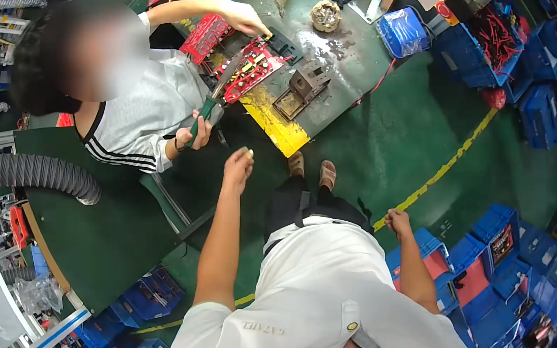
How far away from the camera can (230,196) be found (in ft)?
1.712

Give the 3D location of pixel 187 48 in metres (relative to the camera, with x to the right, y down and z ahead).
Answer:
(-0.290, -0.405, 0.573)

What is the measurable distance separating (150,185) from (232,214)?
1151 millimetres

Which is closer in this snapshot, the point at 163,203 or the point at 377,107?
the point at 377,107

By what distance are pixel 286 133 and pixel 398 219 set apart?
437 millimetres

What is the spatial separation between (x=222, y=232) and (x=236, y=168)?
0.553ft

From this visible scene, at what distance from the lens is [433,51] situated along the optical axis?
1.095 meters

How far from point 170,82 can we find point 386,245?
1.434 m

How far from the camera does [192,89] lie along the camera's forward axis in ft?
2.382

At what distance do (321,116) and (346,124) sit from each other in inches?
30.08

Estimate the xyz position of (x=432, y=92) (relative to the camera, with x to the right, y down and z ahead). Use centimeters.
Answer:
(106.0, -53.5, 113.6)

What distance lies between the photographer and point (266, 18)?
55.9 centimetres

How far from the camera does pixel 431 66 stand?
111.2 cm

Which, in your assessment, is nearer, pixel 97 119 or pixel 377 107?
pixel 97 119

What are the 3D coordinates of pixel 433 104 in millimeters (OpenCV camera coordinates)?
(1065, -457, 1153)

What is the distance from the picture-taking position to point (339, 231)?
464 millimetres

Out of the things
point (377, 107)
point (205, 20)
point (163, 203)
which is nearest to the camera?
point (205, 20)

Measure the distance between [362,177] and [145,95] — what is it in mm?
1258

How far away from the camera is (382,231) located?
131.0cm

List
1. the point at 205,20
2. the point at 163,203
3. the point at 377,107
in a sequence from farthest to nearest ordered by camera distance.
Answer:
the point at 163,203
the point at 377,107
the point at 205,20

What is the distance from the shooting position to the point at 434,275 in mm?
1175

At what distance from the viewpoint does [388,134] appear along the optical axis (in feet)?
4.060

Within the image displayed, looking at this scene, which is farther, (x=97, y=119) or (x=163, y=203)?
(x=163, y=203)
